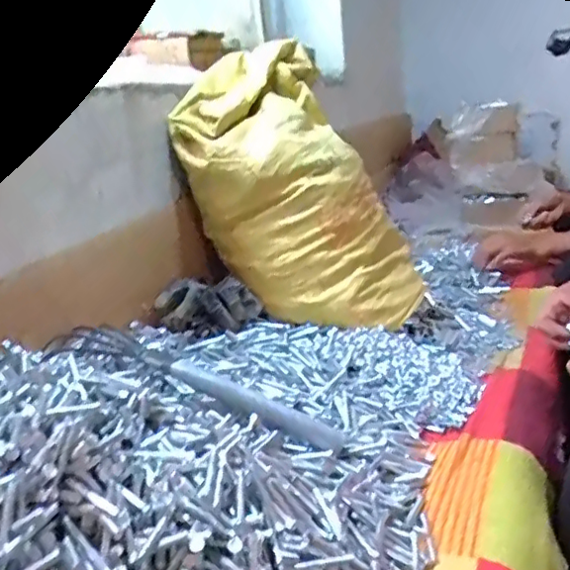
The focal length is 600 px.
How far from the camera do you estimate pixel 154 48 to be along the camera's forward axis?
1.029 meters

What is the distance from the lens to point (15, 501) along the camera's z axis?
402 millimetres

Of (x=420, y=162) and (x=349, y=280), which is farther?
(x=420, y=162)

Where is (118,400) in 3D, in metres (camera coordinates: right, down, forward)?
(-0.151, 0.105, 0.542)

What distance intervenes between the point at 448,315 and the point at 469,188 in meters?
1.019

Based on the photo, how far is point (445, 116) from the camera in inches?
109.55

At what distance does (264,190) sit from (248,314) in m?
0.192

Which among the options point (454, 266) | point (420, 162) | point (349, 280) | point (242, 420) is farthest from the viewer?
point (420, 162)

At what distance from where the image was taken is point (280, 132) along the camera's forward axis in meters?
0.853

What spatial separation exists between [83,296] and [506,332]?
67.0 centimetres

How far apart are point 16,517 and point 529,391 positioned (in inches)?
25.42

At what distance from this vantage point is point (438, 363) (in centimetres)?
83.9

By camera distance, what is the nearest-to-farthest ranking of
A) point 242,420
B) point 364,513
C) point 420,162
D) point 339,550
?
point 339,550 < point 364,513 < point 242,420 < point 420,162

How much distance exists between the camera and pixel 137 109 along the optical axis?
0.800 metres

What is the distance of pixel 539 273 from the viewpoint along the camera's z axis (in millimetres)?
1263

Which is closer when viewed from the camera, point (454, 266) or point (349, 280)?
point (349, 280)

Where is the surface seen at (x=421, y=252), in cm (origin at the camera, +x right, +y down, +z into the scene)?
(29.8, -7.0, 130.9)

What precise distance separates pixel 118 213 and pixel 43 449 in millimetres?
402

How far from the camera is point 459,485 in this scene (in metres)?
0.614

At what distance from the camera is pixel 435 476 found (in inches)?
24.89

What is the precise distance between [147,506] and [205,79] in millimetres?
709

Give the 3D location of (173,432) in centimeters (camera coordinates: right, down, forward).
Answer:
(-10.0, 13.4, 54.0)

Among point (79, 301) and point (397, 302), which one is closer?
point (79, 301)
